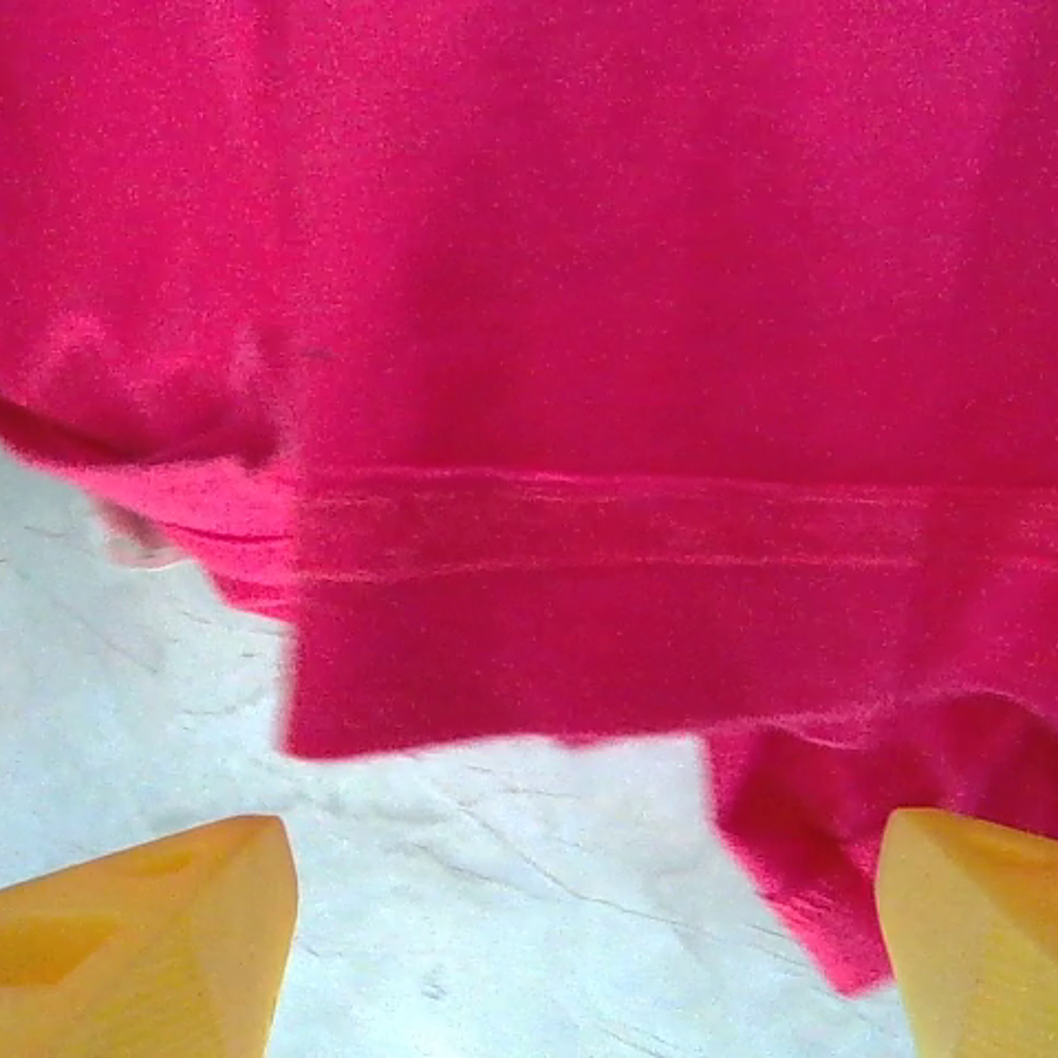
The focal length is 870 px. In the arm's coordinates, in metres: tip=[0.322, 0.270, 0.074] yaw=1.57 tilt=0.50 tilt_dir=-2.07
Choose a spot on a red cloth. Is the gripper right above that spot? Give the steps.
Red cloth: pixel (984, 380)
Spot straight below the gripper: (702, 710)
Error right in the picture ≈ 0.034 m
Error up in the picture ≈ 0.047 m
Picture right, in the arm's axes = (cos(yaw), sin(yaw)) = (cos(1.57), sin(1.57)) = (0.001, 1.000)
Picture up, in the arm's axes = (-sin(yaw), cos(yaw)) = (-1.000, 0.001)
Move = error right · picture right + error up · picture up = 0.034 · (0.001, 1.000) + 0.047 · (-1.000, 0.001) = (-0.047, 0.034) m
Goal = tip + move = (0.322, 0.270) + (-0.047, 0.034) = (0.275, 0.304) m
Distance to move = √((-0.047)² + 0.034²) = 0.058 m
Lined up (within 0.02 m)? 0.058 ≥ 0.02, so no
